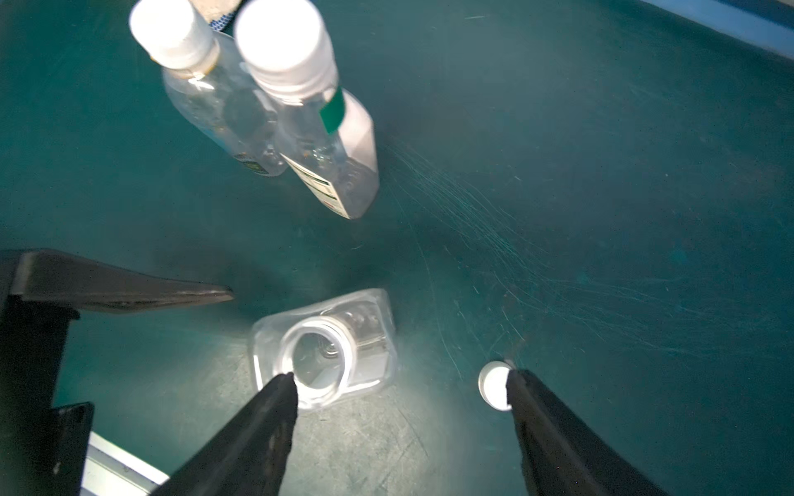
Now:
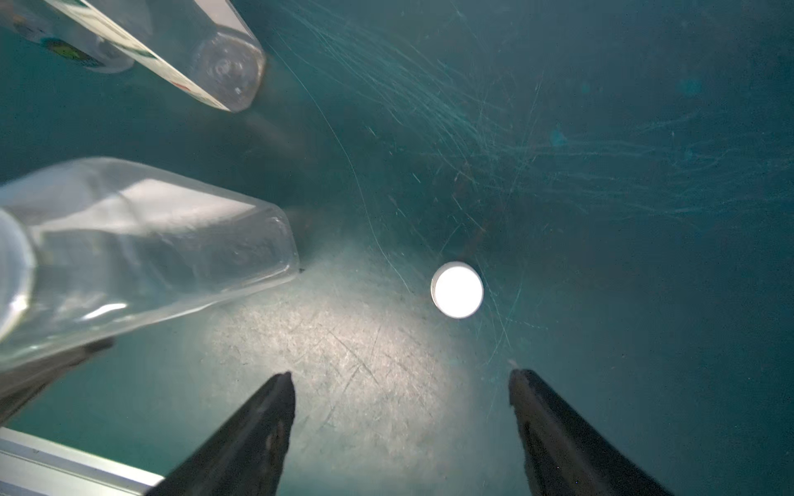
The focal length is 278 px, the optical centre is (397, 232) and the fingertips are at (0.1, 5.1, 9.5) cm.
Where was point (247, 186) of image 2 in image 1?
[349, 274]
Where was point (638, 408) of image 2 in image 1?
out of view
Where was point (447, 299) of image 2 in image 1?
[491, 392]
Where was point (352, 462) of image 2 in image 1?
out of view
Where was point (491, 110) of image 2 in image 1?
[535, 248]
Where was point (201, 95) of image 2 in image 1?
[337, 206]
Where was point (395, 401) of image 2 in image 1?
[441, 476]
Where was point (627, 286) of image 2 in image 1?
[633, 405]
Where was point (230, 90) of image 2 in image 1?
[356, 207]
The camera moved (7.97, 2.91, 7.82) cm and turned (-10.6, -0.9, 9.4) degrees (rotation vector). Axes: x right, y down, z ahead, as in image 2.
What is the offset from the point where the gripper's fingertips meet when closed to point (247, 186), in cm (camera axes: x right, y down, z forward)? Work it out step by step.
Match in image 1: (349, 274)
Lens distortion: small
Corrected for the turn = (349, 274) rotated by (10.6, 0.9, -9.4) degrees = (357, 229)
Parallax in x = 357 - 247 = 110 px
Pixels from centre = 357 - 397 = -40 px
Depth = (focal length · move right - pixels from centre · move ahead) / parallax = (278 · 7.97 - (-40) · 7.82) / 110 = (2215.66 - (-312.8)) / 110 = 2528.46 / 110 = 23.0 cm
Right of the camera ≈ -12.4 cm
Down from the camera ≈ -3.5 cm
From the fingertips = (right, down, depth) - fingertips = (-12.4, -3.5, 23.0) - (0.1, 5.1, 9.5) = (-12.5, -8.6, 13.5) cm
Is that point where the fingertips would close? no
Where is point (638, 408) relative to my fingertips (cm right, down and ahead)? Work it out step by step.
Match in image 1: out of view, so can't triangulate
Depth ≈ 22.7 cm
Right of the camera ≈ 19.7 cm
Down from the camera ≈ 13.5 cm
From the fingertips = (right, down, depth) - fingertips = (19.7, 13.5, 22.7) - (0.1, 5.1, 9.5) = (19.6, 8.4, 13.2) cm
Is that point where the fingertips would close? no
